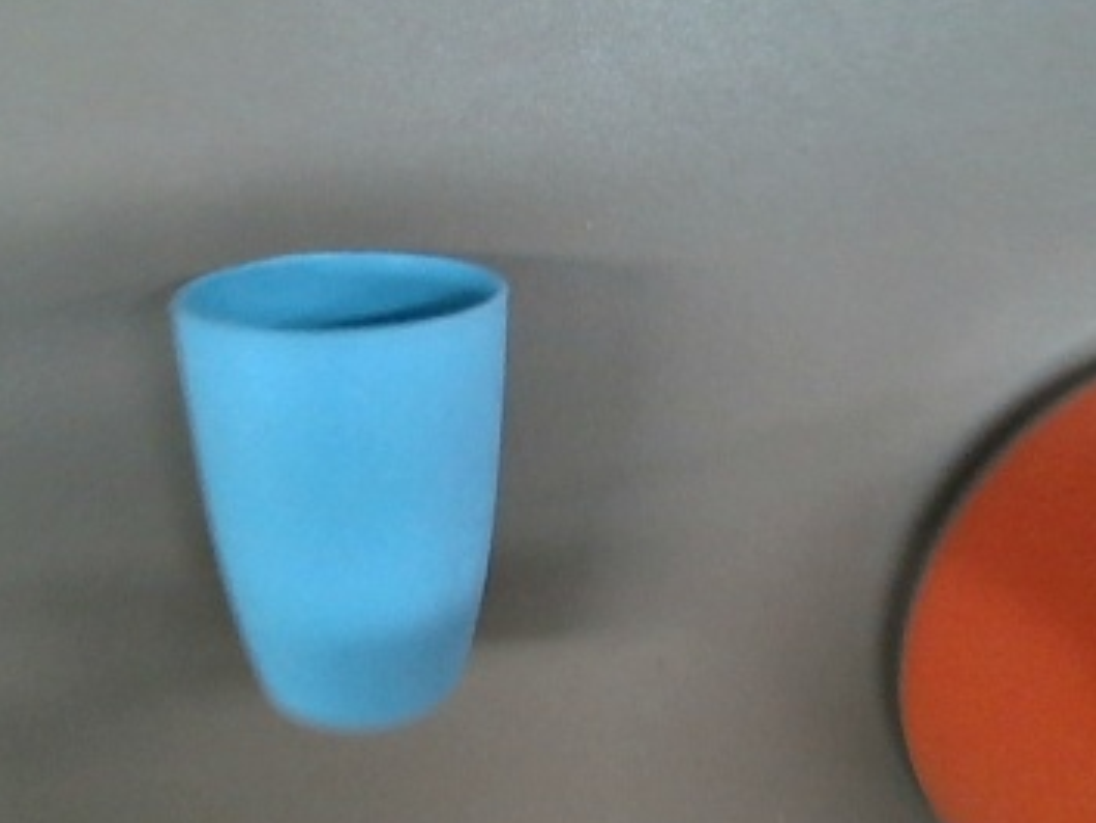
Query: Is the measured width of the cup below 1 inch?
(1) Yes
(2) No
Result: 2
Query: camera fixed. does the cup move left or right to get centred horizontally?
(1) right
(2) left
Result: 1
